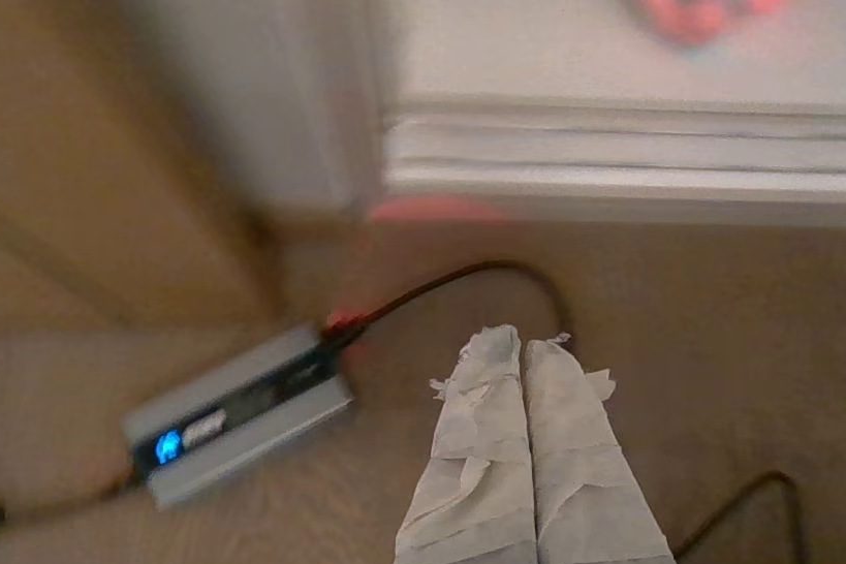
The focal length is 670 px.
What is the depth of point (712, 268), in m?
0.77
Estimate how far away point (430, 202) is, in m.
0.75
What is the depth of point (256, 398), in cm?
67.5
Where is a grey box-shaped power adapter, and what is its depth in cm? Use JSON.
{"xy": [263, 399], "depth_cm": 67.5}
